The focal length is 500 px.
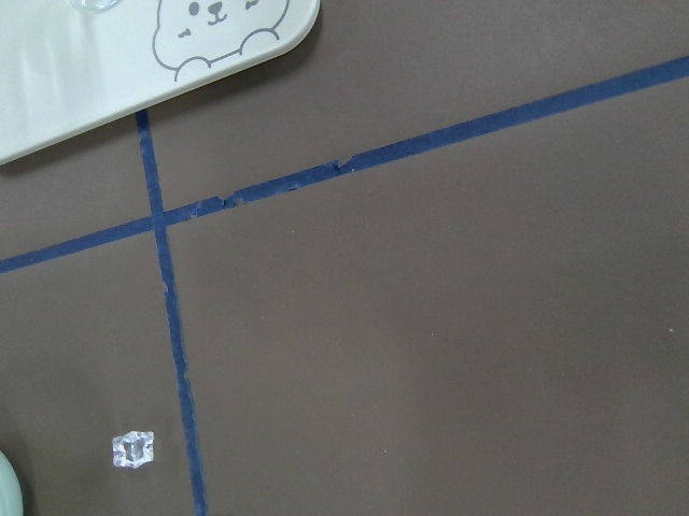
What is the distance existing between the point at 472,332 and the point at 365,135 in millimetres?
129

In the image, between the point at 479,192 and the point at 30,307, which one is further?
the point at 30,307

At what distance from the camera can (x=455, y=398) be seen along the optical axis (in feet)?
0.89

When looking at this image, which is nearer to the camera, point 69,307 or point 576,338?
point 576,338

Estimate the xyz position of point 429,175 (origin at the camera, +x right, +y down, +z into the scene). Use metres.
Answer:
(0.047, -0.046, 0.281)

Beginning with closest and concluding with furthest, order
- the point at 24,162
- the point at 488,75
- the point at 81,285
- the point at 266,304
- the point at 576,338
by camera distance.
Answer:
the point at 576,338
the point at 488,75
the point at 266,304
the point at 81,285
the point at 24,162

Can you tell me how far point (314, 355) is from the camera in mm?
297

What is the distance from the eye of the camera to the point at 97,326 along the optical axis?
1.137 feet

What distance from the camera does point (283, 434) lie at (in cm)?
30.0

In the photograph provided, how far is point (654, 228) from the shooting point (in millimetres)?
246

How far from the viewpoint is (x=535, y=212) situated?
26.3 cm

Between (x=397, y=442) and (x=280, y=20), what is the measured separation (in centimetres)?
26.3

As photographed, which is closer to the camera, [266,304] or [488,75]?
[488,75]

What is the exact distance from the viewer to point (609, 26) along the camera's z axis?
25.7 cm

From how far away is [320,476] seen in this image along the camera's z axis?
291mm

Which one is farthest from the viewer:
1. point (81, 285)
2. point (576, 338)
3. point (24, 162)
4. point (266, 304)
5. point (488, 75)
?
point (24, 162)

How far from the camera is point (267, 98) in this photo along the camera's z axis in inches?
12.40

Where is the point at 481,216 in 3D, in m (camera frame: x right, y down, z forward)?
(0.074, -0.022, 0.272)

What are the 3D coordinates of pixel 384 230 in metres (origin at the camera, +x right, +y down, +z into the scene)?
(0.023, -0.015, 0.288)

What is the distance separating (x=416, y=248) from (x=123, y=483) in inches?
9.87

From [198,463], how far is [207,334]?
0.269 ft

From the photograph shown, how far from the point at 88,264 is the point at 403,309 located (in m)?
0.23

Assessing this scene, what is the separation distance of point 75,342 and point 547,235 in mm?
318
